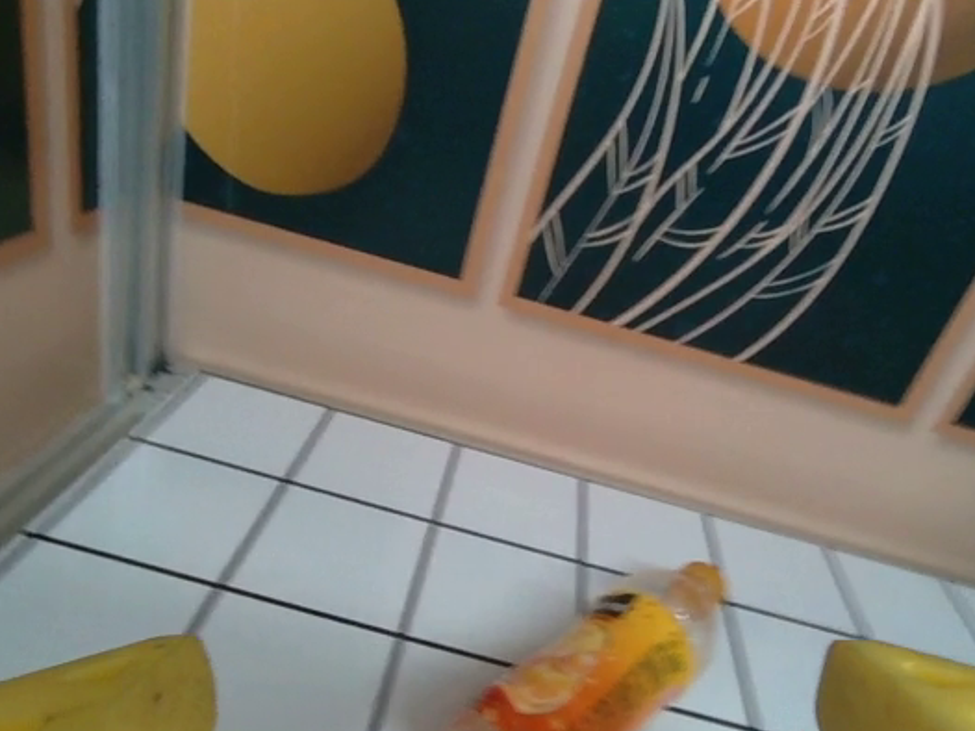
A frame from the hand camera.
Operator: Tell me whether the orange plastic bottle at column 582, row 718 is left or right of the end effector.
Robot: Right
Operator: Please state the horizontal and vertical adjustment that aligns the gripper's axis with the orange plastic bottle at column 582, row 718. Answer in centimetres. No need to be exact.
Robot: Right: 3 cm and down: 18 cm
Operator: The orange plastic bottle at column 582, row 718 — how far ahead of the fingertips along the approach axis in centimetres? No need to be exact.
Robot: About 14 cm
